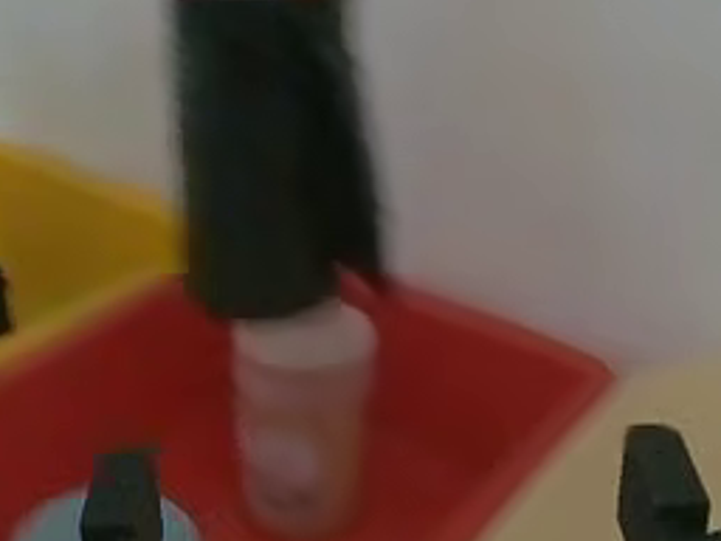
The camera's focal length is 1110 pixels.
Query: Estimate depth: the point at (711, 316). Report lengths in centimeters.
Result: 42.4 centimeters
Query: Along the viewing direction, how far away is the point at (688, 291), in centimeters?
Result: 42.6 centimeters
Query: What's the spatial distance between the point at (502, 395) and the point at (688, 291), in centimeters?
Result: 8.2 centimeters
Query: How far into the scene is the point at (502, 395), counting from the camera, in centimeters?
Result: 43.8 centimeters
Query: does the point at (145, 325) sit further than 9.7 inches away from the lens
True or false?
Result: True
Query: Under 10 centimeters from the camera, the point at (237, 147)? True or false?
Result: False
